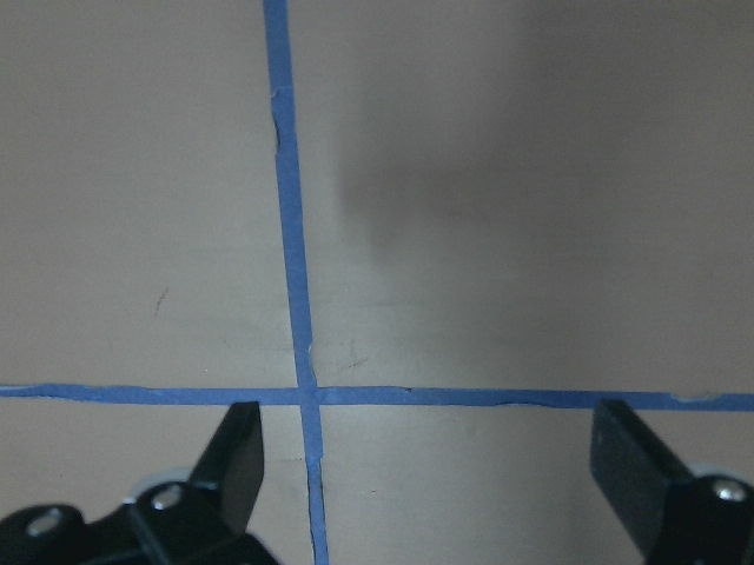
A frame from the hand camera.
<question>Tell the distance of the fingers tips to the blue tape grid seen at [295, 236]. I need it in centimeters. Answer in a sentence.</question>
<answer>Distance is 12.5 centimetres.</answer>
